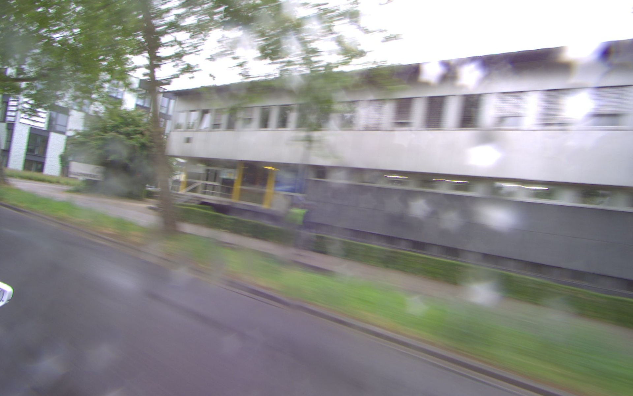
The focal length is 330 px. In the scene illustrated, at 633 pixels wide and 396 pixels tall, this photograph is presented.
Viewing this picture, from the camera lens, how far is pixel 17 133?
43360mm

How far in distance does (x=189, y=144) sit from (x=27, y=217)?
626 inches

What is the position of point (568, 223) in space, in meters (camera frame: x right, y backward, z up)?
(9.41, -12.22, -0.60)

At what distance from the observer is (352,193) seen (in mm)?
17215

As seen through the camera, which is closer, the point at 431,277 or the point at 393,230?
the point at 431,277

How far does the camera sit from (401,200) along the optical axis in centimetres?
1575

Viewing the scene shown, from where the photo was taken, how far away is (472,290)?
29.3 ft

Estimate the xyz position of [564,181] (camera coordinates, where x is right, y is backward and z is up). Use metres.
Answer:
(9.10, -12.02, 0.91)

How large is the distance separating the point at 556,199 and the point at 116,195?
31.3 m

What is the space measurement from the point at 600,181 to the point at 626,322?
5.95 m

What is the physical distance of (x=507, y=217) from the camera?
13.3 meters

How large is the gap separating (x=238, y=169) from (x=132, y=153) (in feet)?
44.9

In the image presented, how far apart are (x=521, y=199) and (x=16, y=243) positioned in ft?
51.4

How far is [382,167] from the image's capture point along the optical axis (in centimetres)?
1590

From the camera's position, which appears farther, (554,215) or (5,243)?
(554,215)

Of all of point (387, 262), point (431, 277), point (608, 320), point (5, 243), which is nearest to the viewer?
point (5, 243)

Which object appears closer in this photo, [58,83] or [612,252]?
[612,252]

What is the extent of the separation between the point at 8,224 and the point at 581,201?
60.4 ft

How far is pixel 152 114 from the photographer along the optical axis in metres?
8.19

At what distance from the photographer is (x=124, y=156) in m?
27.9

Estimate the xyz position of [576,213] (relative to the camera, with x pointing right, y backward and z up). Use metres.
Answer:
(9.62, -12.13, -0.25)

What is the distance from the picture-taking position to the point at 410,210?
50.8ft

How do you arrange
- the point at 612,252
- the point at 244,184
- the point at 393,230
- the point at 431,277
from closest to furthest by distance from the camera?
the point at 431,277 < the point at 612,252 < the point at 393,230 < the point at 244,184
